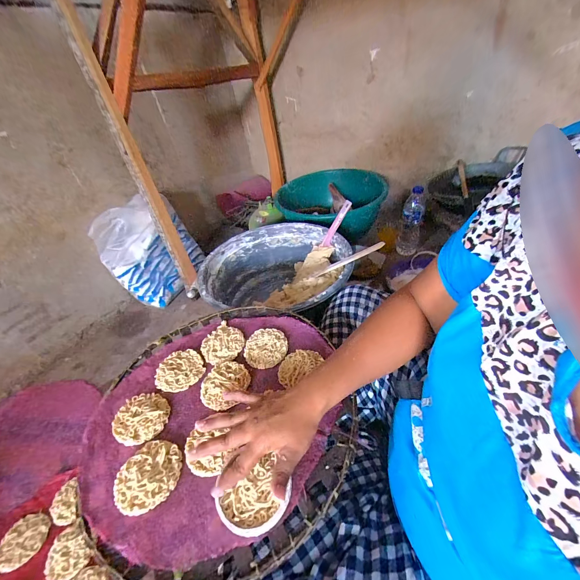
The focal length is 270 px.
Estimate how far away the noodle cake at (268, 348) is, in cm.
47.8
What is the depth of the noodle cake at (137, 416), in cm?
40.2
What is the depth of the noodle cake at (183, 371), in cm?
46.2
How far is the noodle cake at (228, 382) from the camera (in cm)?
43.3
